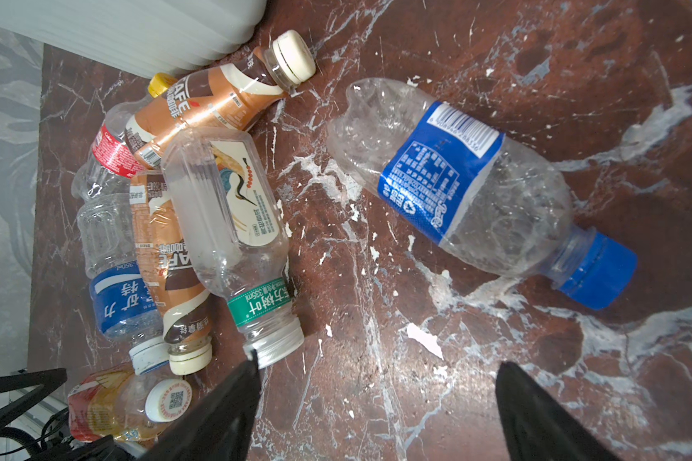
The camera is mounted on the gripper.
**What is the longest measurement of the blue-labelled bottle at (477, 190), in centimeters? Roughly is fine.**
approx. 15 cm

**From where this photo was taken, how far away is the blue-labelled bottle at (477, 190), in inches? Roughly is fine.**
approx. 5 in

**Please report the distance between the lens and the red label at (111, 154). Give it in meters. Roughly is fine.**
approx. 0.26 m

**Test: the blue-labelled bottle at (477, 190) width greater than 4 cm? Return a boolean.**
true

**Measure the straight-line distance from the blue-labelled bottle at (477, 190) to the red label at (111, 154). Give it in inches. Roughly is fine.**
approx. 13 in

